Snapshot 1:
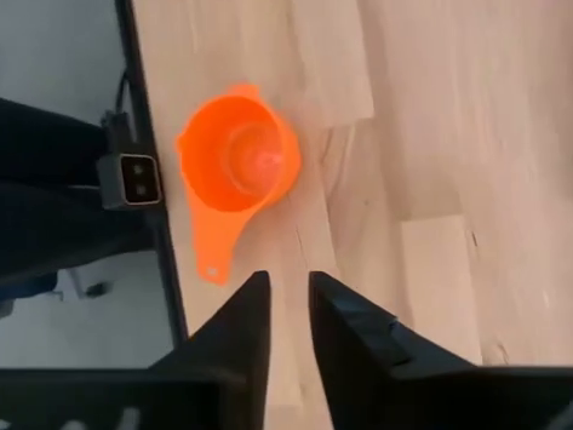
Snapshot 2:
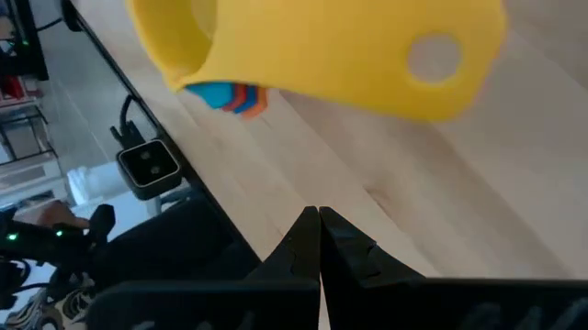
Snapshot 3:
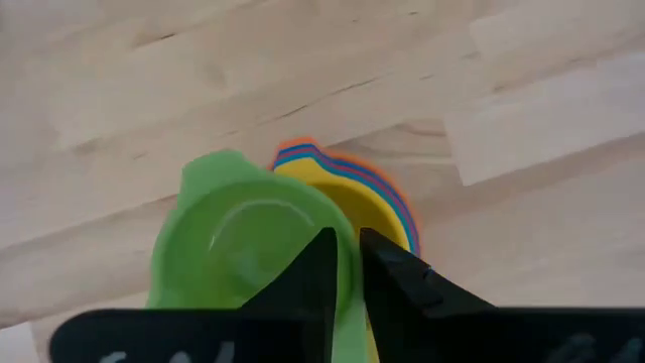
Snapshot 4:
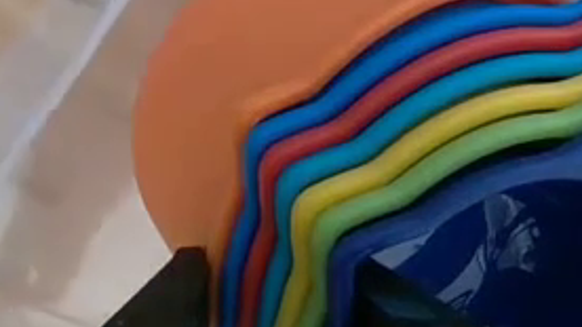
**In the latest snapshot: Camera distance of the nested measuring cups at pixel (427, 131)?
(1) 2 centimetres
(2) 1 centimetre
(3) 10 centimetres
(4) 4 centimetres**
3

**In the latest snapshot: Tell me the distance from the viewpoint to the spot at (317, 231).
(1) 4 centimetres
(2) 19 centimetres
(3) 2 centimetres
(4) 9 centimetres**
4

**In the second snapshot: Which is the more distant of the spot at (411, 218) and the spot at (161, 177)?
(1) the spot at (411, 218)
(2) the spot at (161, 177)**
2

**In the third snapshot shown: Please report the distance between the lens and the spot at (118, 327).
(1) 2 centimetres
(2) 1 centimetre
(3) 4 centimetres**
3

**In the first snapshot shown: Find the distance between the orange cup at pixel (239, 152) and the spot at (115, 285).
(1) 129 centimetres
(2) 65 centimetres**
1

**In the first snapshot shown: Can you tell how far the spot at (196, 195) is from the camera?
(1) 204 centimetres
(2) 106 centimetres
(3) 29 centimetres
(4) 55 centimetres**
3

